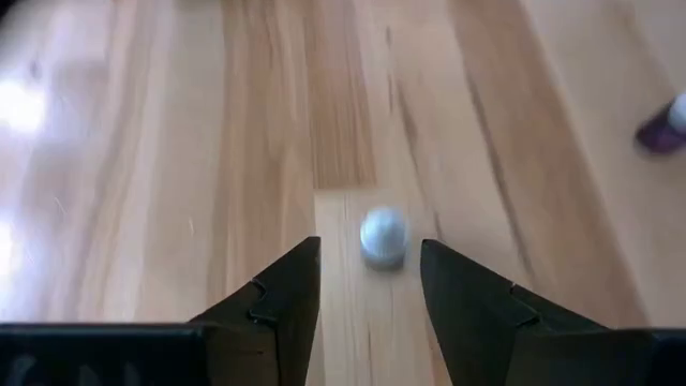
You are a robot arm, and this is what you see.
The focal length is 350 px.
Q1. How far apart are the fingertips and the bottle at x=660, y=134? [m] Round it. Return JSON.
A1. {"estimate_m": 0.14}

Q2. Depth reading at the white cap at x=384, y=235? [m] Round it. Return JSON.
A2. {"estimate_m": 0.12}

